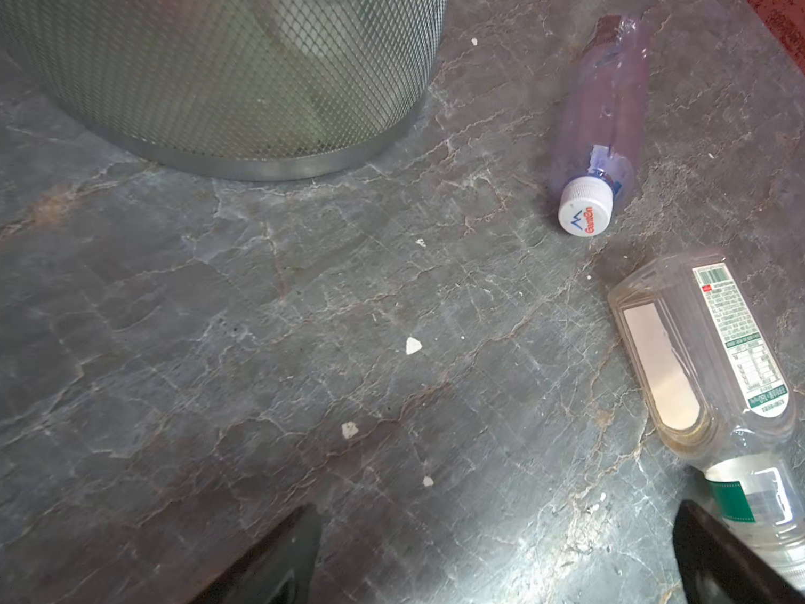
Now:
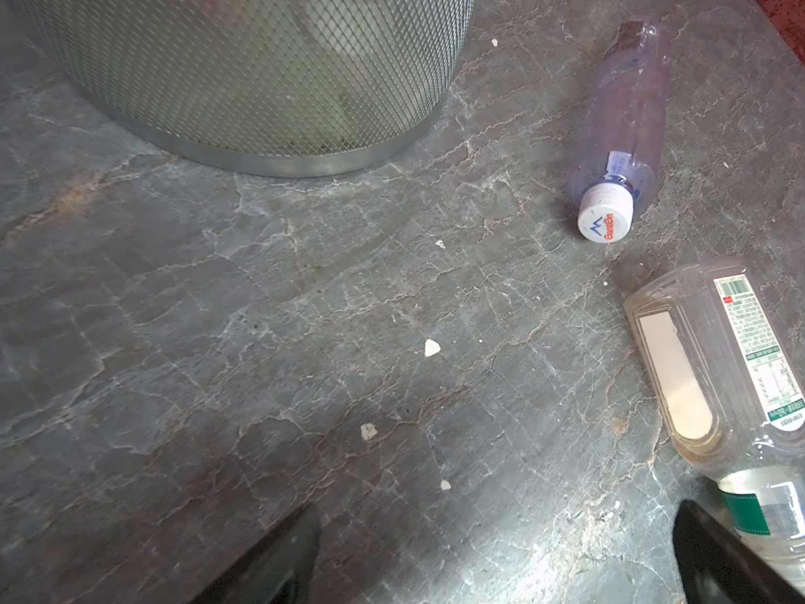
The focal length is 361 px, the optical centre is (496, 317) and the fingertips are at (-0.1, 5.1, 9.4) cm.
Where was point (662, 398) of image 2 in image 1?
[648, 390]
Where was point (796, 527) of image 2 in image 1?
[782, 514]
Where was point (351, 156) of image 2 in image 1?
[329, 158]
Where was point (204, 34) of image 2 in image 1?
[169, 41]
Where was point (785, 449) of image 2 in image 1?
[767, 435]
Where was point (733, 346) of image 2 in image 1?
[713, 334]
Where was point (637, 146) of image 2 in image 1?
[616, 139]
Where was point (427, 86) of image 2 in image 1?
[401, 86]
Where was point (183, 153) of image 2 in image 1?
[160, 160]
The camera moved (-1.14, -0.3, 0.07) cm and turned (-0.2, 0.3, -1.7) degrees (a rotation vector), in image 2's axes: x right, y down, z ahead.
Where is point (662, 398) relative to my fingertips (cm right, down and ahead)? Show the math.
Match in image 1: (648, 390)
Lens distortion: small
Corrected for the turn = (648, 390) rotated by (0.2, -0.3, 1.7) degrees = (643, 393)
Shift in x = 643 - 662 = -19 px
Pixels from centre = 643 - 496 = 147 px
Depth = (focal length * move right - pixels from centre * move ahead) / shift = (361 * (-1.14) - 147 * 0.07) / (-19) = (-411.54 - 10.29) / (-19) = -421.83 / (-19) = 22.2 cm
Right of the camera ~ 10.3 cm
Down from the camera ~ 4.7 cm
From the fingertips = (right, down, depth) - fingertips = (10.3, 4.7, 22.2) - (-0.1, 5.1, 9.4) = (10.4, -0.4, 12.8) cm
Would closing now pinch that exact spot? no
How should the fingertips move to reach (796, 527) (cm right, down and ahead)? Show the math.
Match in image 1: (782, 514)
Lens distortion: small
Corrected for the turn = (782, 514) rotated by (0.2, -0.3, 1.7) degrees = (772, 520)
Shift in x = 772 - 796 = -24 px
Pixels from centre = 772 - 496 = 276 px
Depth = (focal length * move right - pixels from centre * move ahead) / shift = (361 * (-1.14) - 276 * 0.07) / (-24) = (-411.54 - 19.32) / (-24) = -430.86 / (-24) = 18.0 cm
Right of the camera ~ 15.1 cm
Down from the camera ~ 9.8 cm
From the fingertips = (right, down, depth) - fingertips = (15.1, 9.8, 18.0) - (-0.1, 5.1, 9.4) = (15.2, 4.7, 8.6) cm
Would closing now pinch that exact spot? no
